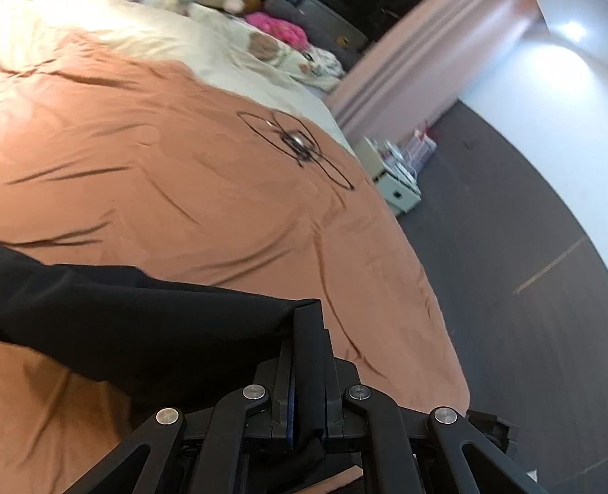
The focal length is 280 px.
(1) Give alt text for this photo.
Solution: Black gripper holding dark cloth above an orange-sheeted bed in a bedroom.
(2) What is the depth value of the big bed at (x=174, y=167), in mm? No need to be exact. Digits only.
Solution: 447
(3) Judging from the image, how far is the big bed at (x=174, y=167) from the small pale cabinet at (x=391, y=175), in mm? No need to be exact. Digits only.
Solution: 1366
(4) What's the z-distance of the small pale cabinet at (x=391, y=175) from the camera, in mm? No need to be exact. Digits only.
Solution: 1556
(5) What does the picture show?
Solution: A black gripper holds dark fabric over a bed with an orange sheet, with a coiled black cable on the bed and a small pale cabinet beside it.
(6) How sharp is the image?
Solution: Somewhat soft and grainy
